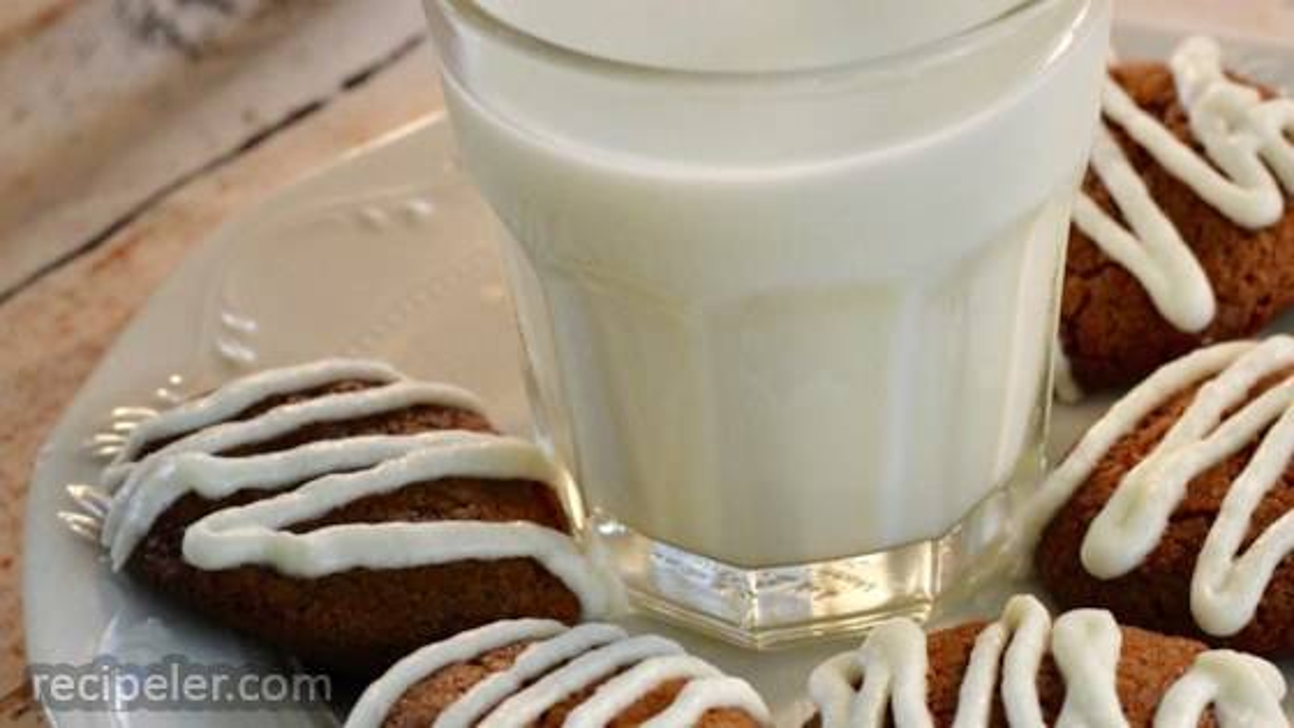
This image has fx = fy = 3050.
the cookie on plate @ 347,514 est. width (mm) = 38
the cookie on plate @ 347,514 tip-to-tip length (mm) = 62
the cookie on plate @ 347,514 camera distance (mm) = 375
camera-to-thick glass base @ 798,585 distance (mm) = 391
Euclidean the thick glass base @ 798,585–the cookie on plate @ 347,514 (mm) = 59
